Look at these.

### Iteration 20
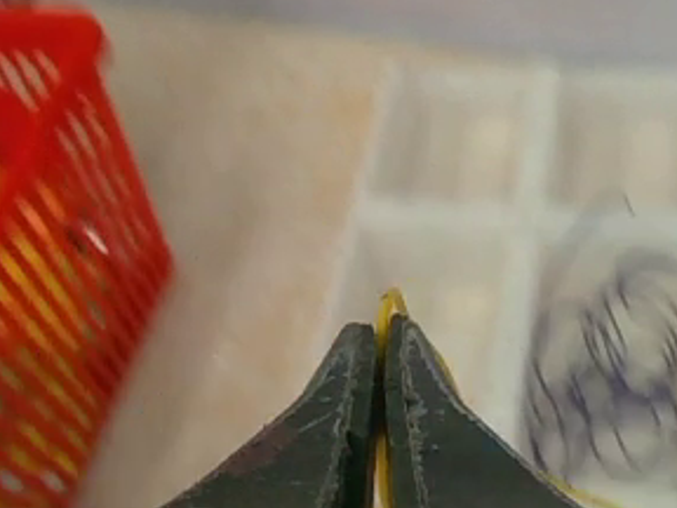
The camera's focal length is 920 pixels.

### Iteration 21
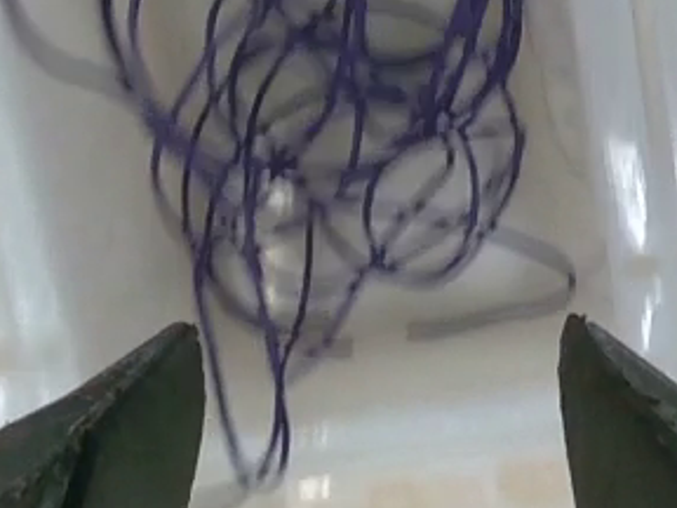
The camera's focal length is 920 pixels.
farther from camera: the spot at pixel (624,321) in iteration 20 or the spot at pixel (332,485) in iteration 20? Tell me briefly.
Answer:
the spot at pixel (624,321) in iteration 20
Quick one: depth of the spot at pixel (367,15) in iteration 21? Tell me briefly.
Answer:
Around 221 millimetres.
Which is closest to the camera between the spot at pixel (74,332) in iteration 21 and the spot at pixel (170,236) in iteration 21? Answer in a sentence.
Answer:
The closer one is the spot at pixel (74,332) in iteration 21.
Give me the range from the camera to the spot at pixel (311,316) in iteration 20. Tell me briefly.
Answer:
683 millimetres or so.
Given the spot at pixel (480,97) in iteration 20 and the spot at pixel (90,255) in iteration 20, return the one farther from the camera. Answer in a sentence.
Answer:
The more distant is the spot at pixel (480,97) in iteration 20.
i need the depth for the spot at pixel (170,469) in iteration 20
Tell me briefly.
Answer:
640 millimetres or so.
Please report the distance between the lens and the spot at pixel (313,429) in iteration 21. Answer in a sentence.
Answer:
That's 213 millimetres.
